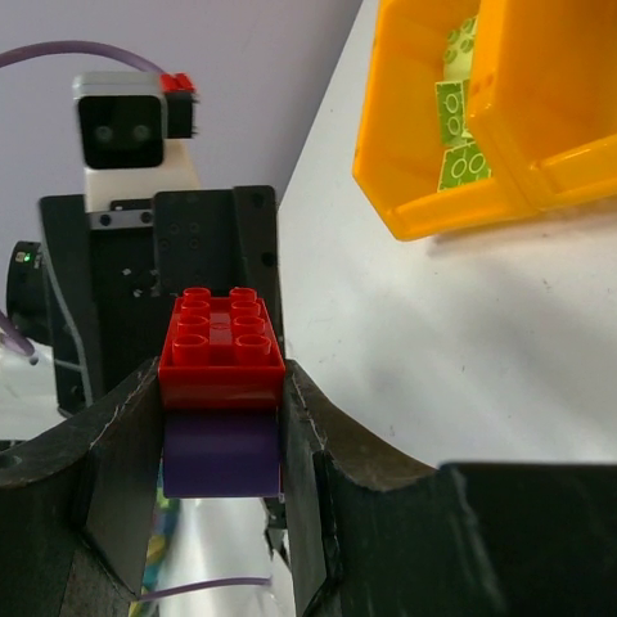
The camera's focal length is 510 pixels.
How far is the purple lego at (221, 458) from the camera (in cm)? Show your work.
Physical size ≈ 2.2 cm
Edges: (221, 410), (221, 496)
Apparent size = 496 - 410 = 86 px
Depth = focal length · physical size / apparent size = 510 · 2.2 / 86 = 13.0 cm
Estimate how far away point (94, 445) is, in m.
0.082
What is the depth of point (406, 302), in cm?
41.1
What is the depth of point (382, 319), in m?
0.437
